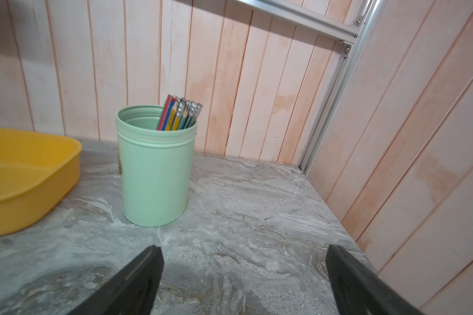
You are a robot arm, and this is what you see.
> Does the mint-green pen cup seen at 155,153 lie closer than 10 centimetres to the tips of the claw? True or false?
False.
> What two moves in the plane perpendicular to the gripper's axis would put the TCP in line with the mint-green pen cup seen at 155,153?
12.5 centimetres to the left and 2.2 centimetres down.
